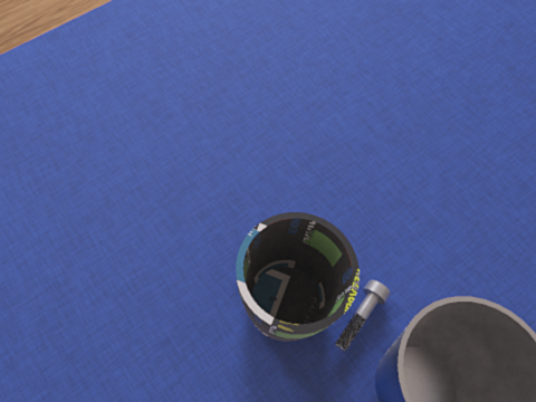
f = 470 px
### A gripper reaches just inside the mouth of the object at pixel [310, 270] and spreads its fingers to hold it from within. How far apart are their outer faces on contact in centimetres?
7

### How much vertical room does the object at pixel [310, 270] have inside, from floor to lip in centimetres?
9

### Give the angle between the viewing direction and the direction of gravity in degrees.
25

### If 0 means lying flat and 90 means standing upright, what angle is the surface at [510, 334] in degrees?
82

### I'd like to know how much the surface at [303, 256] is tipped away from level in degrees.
84

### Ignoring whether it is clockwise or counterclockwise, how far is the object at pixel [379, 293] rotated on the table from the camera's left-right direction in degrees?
54

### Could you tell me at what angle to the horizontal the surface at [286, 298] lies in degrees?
0

